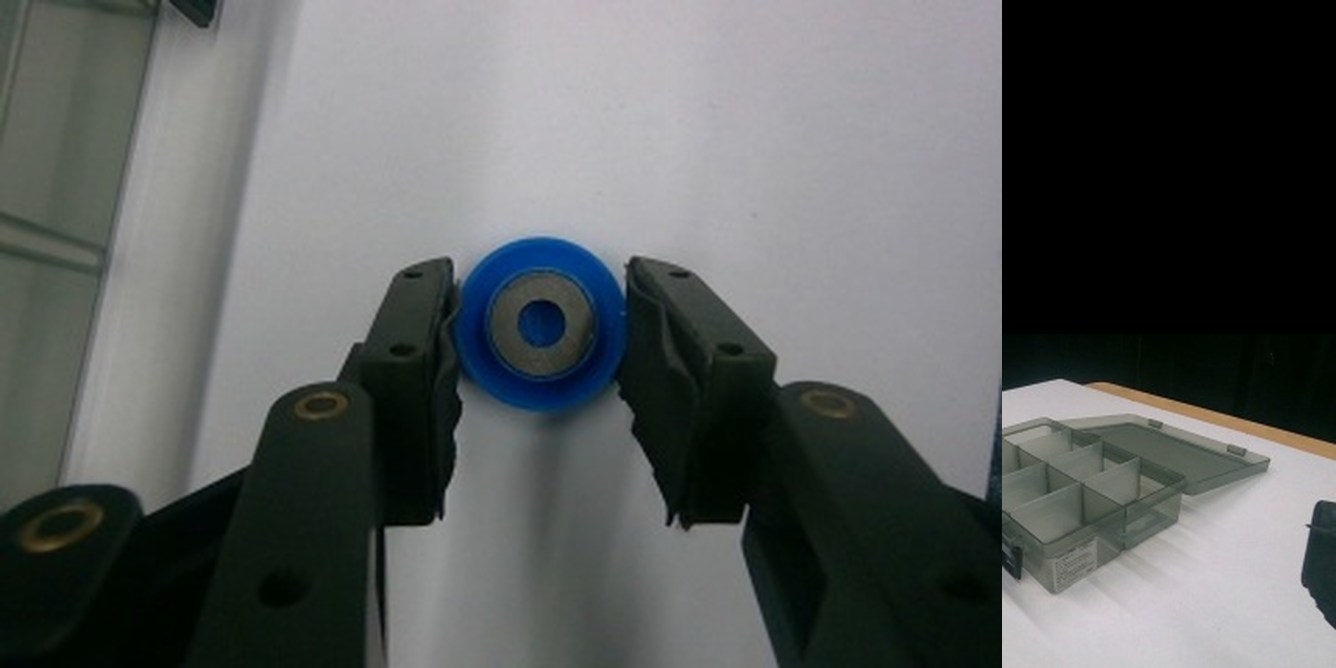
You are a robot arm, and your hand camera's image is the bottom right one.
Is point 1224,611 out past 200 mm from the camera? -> Yes.
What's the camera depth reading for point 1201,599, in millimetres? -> Around 244 mm.
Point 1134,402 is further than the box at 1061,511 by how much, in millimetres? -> Around 317 mm.
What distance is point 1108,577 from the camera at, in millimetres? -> Around 250 mm.
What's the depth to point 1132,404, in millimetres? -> Around 577 mm.
